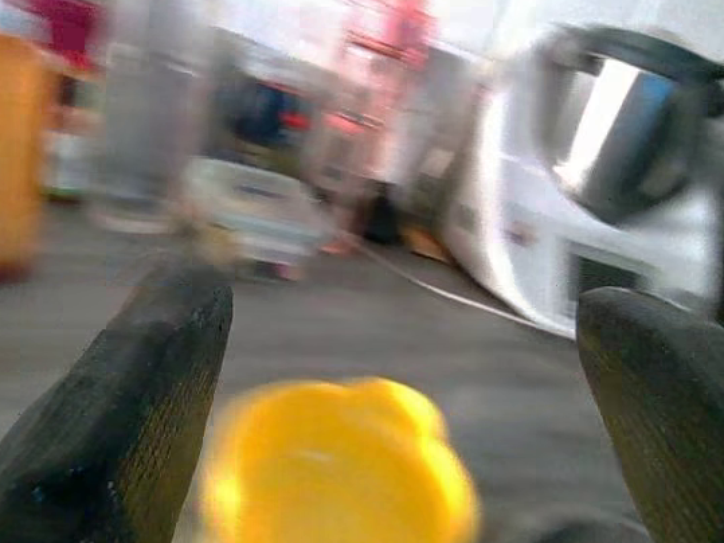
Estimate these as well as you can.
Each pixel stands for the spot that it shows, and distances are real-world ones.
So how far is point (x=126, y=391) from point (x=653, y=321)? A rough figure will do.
approximately 0.07 m
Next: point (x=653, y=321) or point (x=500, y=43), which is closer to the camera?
point (x=653, y=321)
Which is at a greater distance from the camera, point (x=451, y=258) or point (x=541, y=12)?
point (x=541, y=12)
